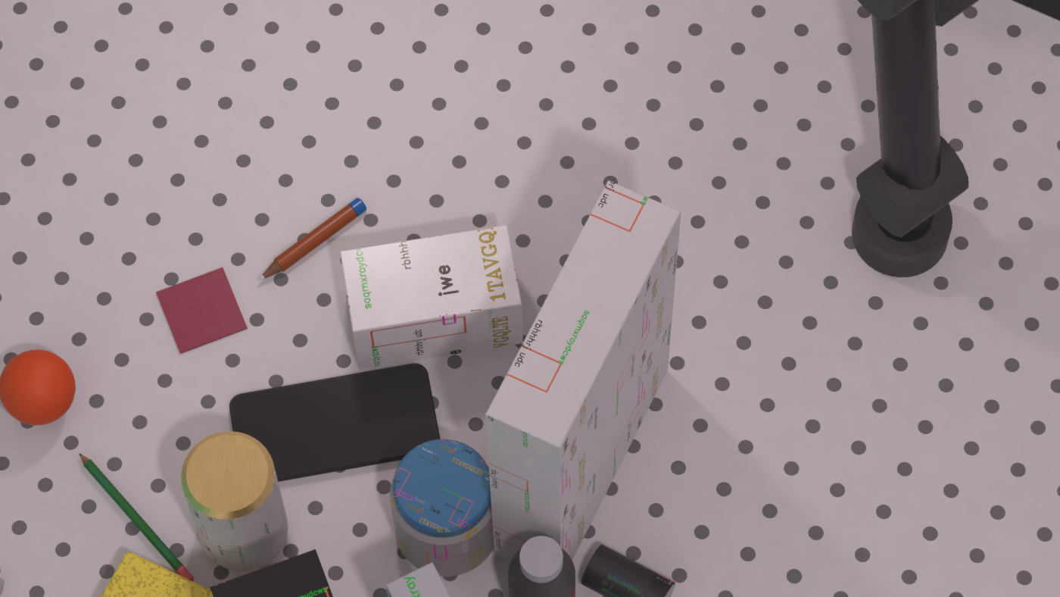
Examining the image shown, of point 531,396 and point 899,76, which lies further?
point 899,76

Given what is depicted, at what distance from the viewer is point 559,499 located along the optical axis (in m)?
2.05

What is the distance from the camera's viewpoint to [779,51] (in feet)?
7.84

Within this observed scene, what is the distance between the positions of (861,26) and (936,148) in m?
0.24

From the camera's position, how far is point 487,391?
227.6 centimetres

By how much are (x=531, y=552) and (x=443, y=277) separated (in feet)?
0.81

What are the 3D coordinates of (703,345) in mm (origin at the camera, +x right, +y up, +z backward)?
(131, -35, -2289)

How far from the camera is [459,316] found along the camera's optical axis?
222.4 cm

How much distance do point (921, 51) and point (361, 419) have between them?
0.51 meters

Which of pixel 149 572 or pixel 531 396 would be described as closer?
pixel 531 396

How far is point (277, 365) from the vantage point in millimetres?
2286

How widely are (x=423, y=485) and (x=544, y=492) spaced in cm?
12.7

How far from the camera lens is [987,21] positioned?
7.869 feet

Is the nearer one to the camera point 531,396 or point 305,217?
point 531,396

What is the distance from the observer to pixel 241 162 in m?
2.35

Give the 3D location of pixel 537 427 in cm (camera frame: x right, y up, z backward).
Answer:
(0.5, -8.4, -196.1)

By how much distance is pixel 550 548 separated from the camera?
209.2 cm
